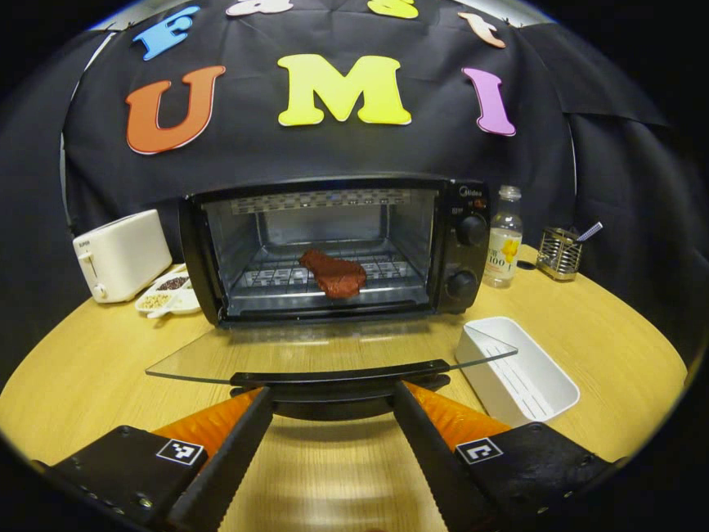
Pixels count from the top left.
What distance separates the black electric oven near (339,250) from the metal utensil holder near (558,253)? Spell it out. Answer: Sixteen inches.
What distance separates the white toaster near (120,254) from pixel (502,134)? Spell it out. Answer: Thirty-eight inches.
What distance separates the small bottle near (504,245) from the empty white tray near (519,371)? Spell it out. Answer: Nine inches.
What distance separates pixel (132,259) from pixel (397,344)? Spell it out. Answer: Nineteen inches.
